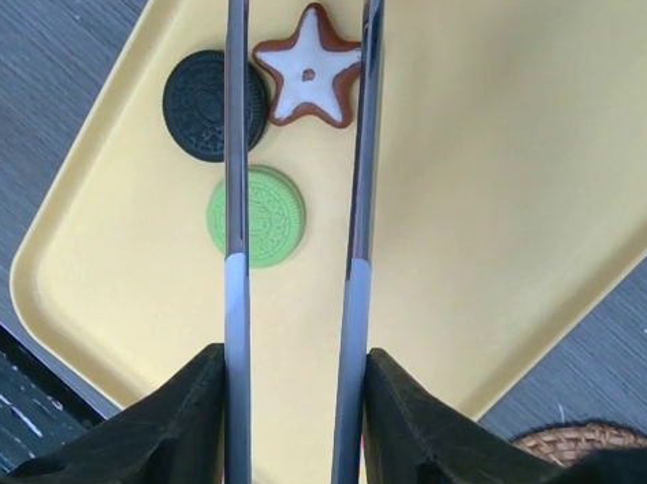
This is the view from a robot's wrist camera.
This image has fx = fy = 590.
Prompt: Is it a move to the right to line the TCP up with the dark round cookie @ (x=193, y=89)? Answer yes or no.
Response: No.

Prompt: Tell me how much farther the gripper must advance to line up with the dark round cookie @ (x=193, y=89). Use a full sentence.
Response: Along the gripper's pointing direction, the dark round cookie @ (x=193, y=89) lies ahead of the fingertips by 0.141 meters.

